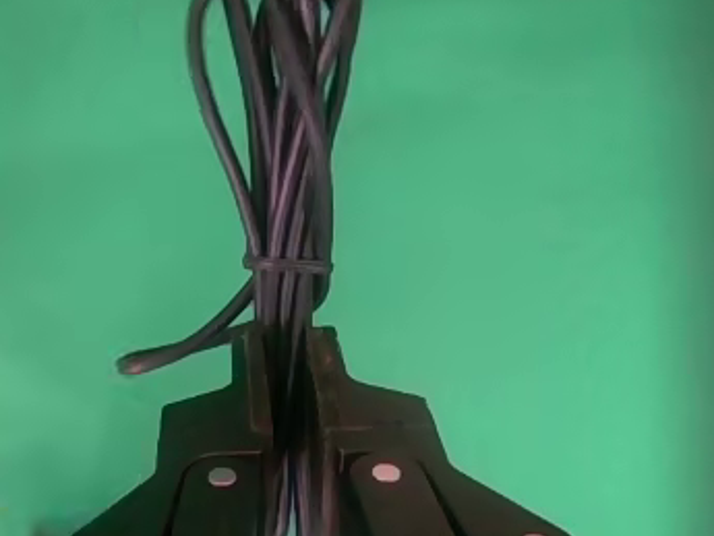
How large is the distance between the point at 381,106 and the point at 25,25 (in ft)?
0.382

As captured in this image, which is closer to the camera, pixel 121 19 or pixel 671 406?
pixel 121 19

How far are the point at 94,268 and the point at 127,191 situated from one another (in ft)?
0.083

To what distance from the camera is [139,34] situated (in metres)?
0.267

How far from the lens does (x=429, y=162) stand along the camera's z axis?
1.042 feet

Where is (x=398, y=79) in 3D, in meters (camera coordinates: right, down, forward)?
(0.012, -0.061, 0.309)

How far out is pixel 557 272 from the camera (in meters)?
0.348

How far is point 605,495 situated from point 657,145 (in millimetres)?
139

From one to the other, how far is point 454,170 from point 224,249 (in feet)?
0.285

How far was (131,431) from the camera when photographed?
0.280m

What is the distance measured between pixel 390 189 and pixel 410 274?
3.1cm

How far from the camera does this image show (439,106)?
1.038 ft

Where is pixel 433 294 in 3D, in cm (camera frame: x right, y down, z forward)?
(2.6, 1.0, 32.6)

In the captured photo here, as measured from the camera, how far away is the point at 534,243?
342 mm

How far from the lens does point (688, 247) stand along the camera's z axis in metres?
0.377

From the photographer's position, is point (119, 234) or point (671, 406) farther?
point (671, 406)

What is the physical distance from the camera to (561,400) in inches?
14.14

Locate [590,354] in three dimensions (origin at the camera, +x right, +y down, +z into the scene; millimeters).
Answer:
(89, 34, 362)

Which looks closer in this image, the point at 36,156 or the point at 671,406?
the point at 36,156

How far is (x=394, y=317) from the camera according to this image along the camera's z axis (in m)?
0.321

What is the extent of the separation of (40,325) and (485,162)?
0.532 feet
